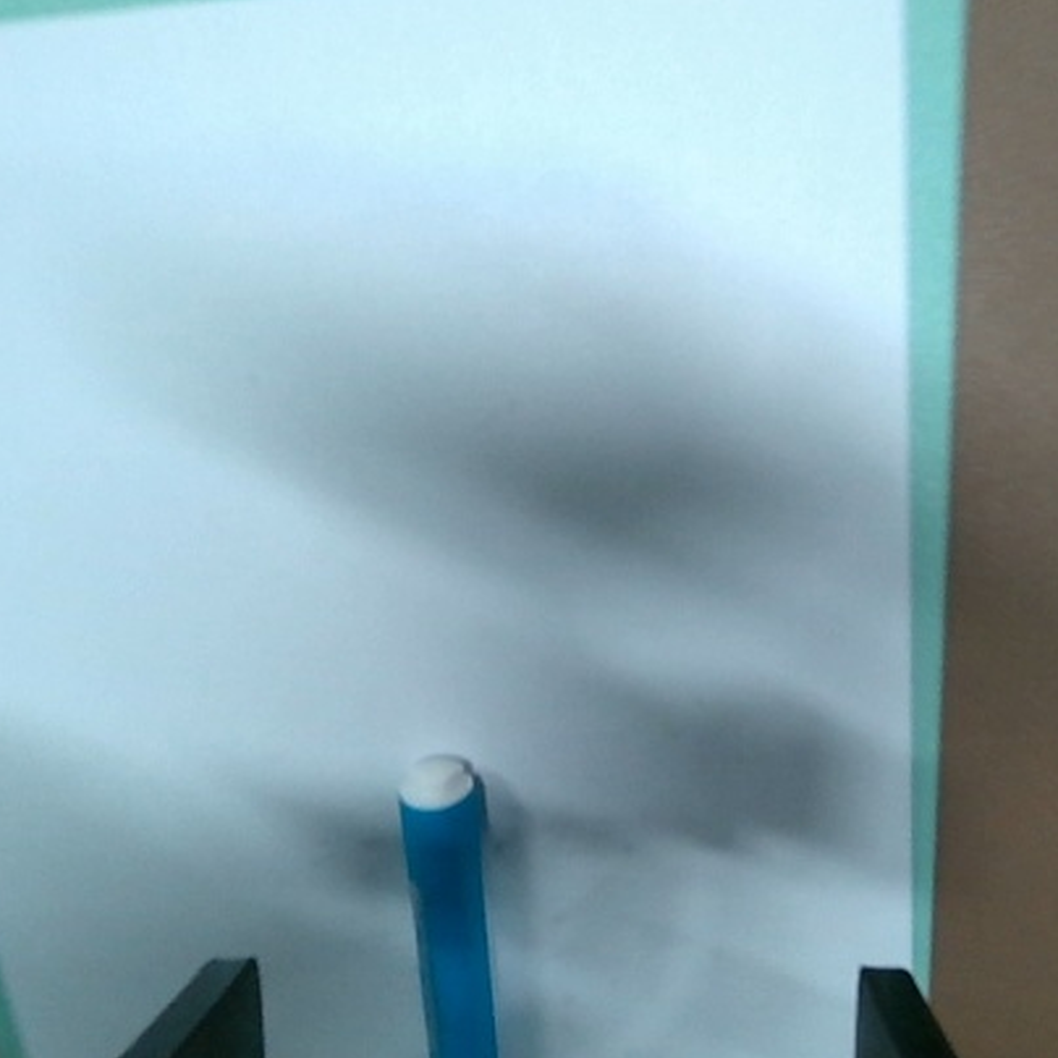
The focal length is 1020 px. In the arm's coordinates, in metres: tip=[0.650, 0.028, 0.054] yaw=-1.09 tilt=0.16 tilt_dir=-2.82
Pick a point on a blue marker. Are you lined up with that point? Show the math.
Blue marker: pixel (446, 815)
Spot straight below the gripper: (588, 827)
Offset right in the picture ≈ -0.028 m
Offset up in the picture ≈ 0.009 m
Picture right, in the arm's axes = (cos(yaw), sin(yaw)) = (cos(-1.09), sin(-1.09)) = (0.462, -0.887)
Picture up, in the arm's axes = (-sin(yaw), cos(yaw)) = (0.887, 0.462)
Move = offset right · picture right + offset up · picture up = -0.028 · (0.462, -0.887) + 0.009 · (0.887, 0.462) = (-0.005, 0.029) m
Goal = tip + move = (0.650, 0.028) + (-0.005, 0.029) = (0.645, 0.057) m
Length of the move = √((-0.005)² + 0.029²) = 0.029 m
Lined up (within 0.02 m)? 0.029 ≥ 0.02, so no
